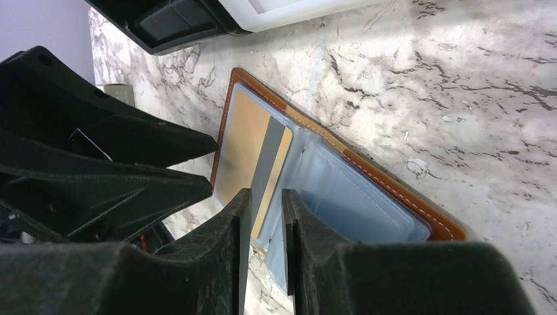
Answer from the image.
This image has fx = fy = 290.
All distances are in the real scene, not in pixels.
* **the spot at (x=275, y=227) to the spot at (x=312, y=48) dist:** 0.105 meters
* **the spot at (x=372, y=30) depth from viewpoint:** 0.116 meters
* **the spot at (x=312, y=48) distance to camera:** 0.140 meters
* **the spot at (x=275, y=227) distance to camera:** 0.176 meters
